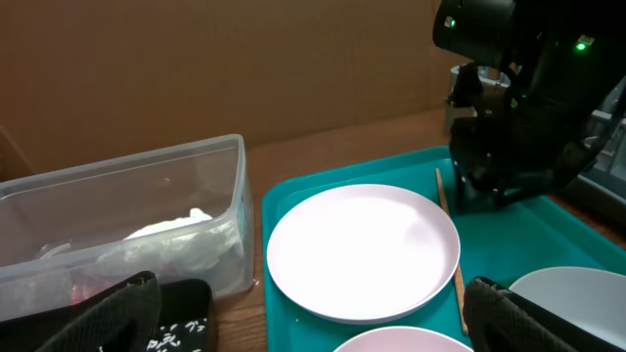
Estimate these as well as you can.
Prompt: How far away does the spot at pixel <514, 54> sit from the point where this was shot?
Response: Around 23.0 cm

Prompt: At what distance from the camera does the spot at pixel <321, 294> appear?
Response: Around 28.6 cm

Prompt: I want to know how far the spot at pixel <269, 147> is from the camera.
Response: Around 60.1 cm

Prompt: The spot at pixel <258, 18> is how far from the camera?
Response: Around 51.0 cm

